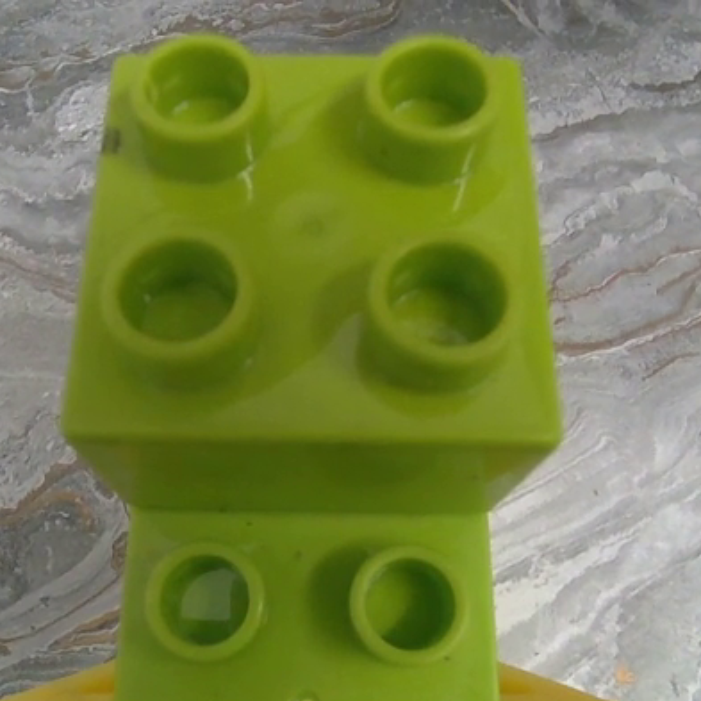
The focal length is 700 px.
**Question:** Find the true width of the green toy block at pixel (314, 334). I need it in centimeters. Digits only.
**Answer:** 3.1

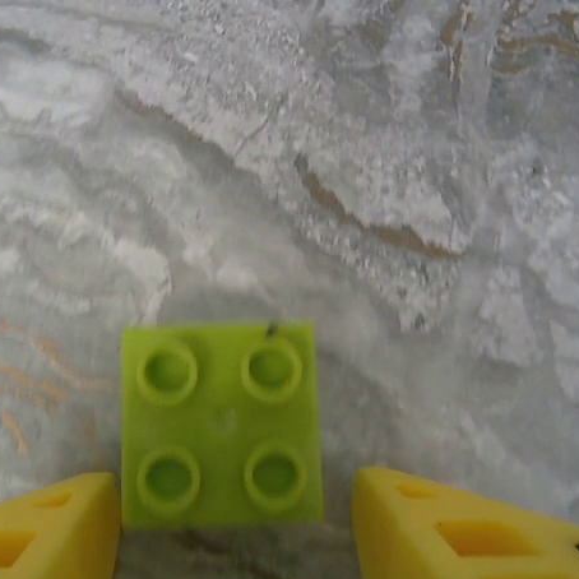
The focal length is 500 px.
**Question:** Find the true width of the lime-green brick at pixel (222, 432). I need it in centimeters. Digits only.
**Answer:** 3.1

